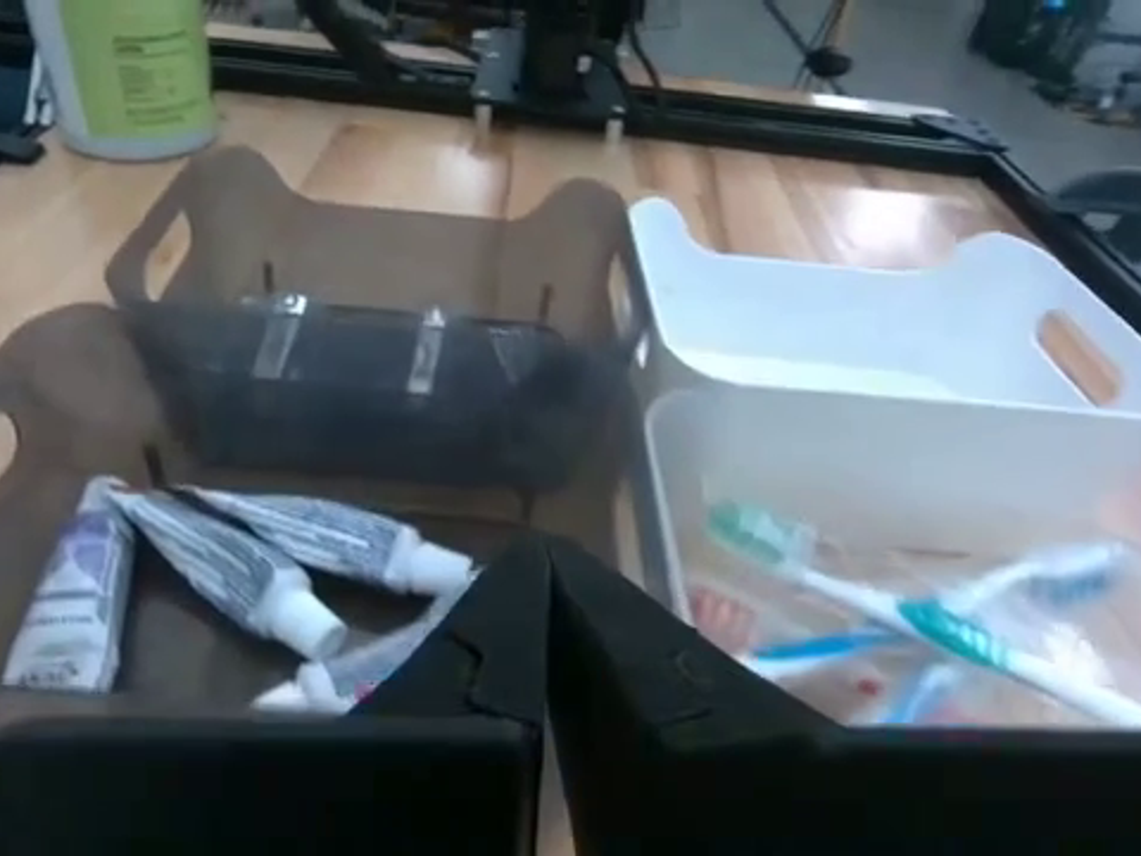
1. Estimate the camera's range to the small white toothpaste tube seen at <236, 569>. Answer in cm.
About 25.3 centimetres from the camera.
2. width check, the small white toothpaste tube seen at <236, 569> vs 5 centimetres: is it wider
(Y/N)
N
